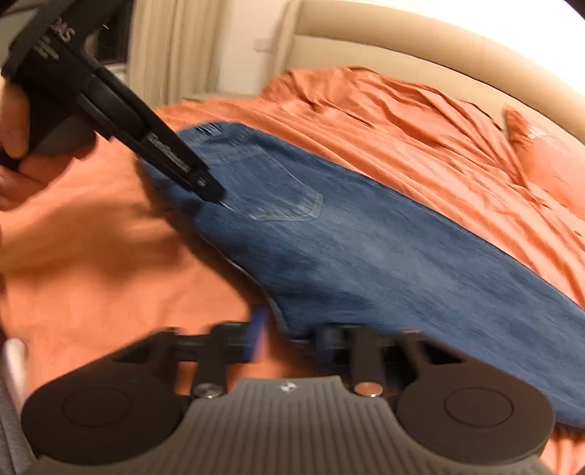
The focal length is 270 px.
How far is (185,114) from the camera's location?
21.07 inches

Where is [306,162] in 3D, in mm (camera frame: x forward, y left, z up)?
(378, -24, 120)

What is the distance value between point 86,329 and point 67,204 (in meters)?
0.182

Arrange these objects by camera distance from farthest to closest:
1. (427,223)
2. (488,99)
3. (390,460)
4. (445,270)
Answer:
(488,99), (427,223), (445,270), (390,460)

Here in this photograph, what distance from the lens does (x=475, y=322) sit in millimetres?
193

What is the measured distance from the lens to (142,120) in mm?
115

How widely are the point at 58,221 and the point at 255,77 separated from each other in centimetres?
161.0

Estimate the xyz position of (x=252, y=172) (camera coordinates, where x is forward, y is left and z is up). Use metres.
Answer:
(0.315, 0.044, 0.088)

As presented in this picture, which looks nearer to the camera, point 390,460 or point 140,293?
point 390,460

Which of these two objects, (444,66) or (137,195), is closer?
(137,195)

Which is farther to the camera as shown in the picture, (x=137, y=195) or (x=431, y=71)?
(x=431, y=71)

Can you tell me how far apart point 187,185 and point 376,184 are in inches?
10.60

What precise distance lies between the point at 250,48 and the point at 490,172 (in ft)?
4.948

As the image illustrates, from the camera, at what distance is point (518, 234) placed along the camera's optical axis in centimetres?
35.5

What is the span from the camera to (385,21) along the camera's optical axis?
0.892 meters

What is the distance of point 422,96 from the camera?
2.454ft

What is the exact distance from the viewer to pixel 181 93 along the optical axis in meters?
1.280

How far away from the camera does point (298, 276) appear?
15.9 cm

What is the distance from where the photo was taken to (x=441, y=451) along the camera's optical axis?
0.034 m

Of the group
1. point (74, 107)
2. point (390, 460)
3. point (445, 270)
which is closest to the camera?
point (390, 460)

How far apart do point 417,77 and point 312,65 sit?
0.513 metres

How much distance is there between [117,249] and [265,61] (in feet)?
5.298

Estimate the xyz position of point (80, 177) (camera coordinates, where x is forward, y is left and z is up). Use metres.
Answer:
(0.276, 0.278, 0.092)
